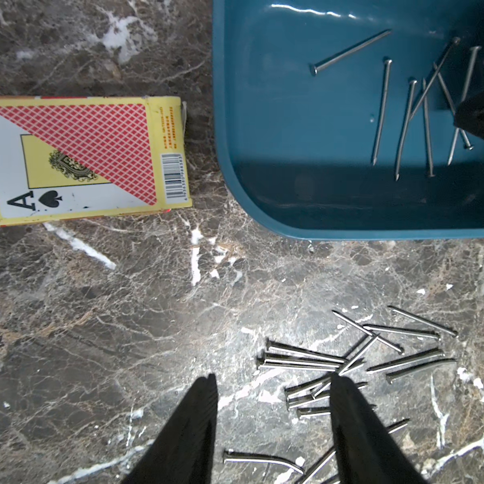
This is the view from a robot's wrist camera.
> Sideways, where's the bent nail located at x=259, y=458 compared to the fingertips?
13 millimeters left
> Lateral shift needed to align the end effector with the playing-card box located at x=80, y=155?
115 millimeters left
> Up or down, and how much, to bring the fingers in line with the playing-card box located at x=80, y=155 in the wrist camera picture?
55 millimeters up
> Report the distance the playing-card box located at x=80, y=155 lies ahead of the fingertips along the gripper's heading.
around 100 millimeters
